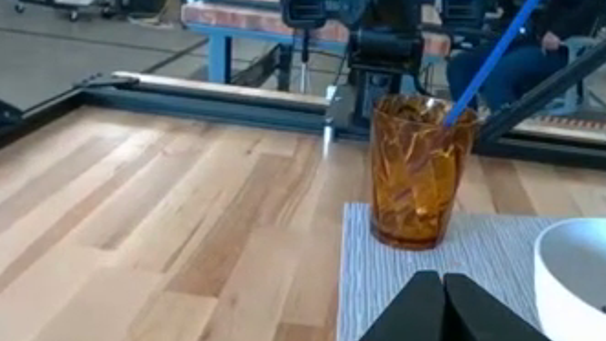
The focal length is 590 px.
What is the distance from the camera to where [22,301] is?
425 mm

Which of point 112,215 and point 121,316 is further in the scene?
point 112,215

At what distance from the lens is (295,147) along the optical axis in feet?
2.483

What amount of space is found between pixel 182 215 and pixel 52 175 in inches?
6.19

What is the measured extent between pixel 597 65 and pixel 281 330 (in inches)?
21.50

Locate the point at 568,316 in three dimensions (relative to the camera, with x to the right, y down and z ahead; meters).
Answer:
(0.150, 0.082, 0.313)

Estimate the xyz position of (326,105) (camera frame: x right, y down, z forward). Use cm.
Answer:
(3.7, -9.3, 86.3)

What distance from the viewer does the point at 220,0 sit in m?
2.140

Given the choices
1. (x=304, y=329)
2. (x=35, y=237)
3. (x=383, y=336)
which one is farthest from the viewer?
(x=35, y=237)

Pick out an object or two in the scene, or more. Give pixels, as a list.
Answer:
- glass (420,169)

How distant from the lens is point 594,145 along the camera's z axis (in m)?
0.795

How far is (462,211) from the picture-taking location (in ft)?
1.973

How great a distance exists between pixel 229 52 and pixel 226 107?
1.289 m

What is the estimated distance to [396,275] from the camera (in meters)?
0.475

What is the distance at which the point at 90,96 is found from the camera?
853mm

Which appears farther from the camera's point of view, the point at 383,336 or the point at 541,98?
the point at 541,98

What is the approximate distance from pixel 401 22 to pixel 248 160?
9.63 inches

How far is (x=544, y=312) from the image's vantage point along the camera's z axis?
1.112ft
